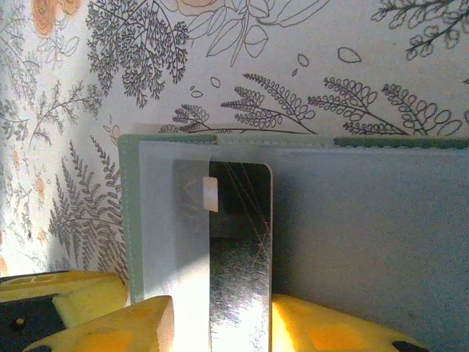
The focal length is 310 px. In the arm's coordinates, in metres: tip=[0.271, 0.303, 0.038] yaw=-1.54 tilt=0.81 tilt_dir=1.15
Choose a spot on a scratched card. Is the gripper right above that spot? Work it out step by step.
Scratched card: pixel (237, 264)
Where the gripper would land: (246, 296)
Gap right in the image ≈ -0.004 m
Gap up in the image ≈ 0.010 m
Image right, in the arm's axes = (cos(yaw), sin(yaw)) = (cos(-1.54), sin(-1.54)) = (0.031, -1.000)
Image up, in the arm's axes = (-sin(yaw), cos(yaw)) = (1.000, 0.031)
Move = gap right * image right + gap up * image up = -0.004 * (0.031, -1.000) + 0.010 * (1.000, 0.031) = (0.010, 0.004) m
Goal = tip + move = (0.271, 0.303) + (0.010, 0.004) = (0.281, 0.307) m
Distance to move = sqrt(0.010^2 + 0.004^2) = 0.011 m
Lined up (within 0.02 m)? 0.011 < 0.02, so yes
